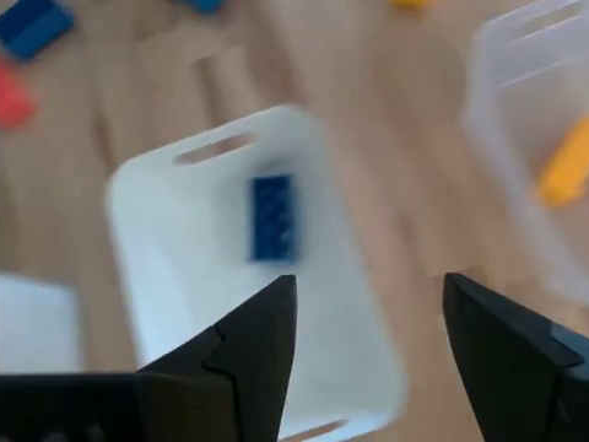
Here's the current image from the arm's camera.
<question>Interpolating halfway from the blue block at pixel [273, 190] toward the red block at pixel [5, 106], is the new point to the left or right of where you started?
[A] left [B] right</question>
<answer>A</answer>
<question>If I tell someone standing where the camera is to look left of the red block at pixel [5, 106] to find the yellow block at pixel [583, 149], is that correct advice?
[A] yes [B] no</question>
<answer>B</answer>
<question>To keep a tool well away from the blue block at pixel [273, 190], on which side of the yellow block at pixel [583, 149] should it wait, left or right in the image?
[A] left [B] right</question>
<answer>B</answer>
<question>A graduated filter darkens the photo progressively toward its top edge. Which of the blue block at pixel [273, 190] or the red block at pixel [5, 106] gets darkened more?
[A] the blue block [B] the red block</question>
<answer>B</answer>
